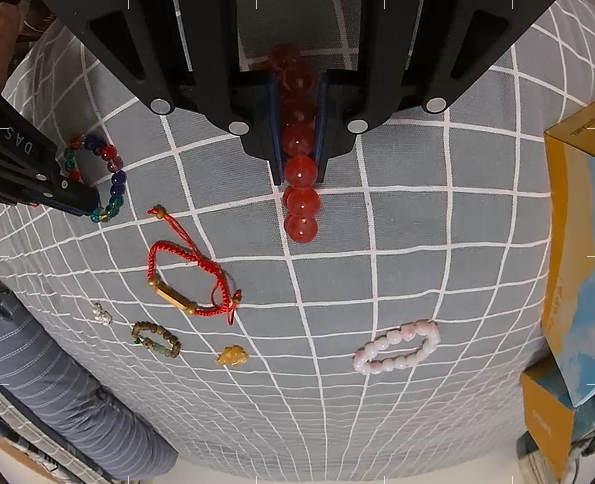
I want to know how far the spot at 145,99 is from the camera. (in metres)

Depth: 0.057 meters.

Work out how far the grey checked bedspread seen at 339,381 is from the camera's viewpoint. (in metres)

Around 0.235 meters.

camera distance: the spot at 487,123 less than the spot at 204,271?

Yes

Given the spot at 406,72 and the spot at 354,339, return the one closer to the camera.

The spot at 406,72, by the look of it.

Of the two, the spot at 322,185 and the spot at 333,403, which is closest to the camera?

The spot at 322,185 sits closer.

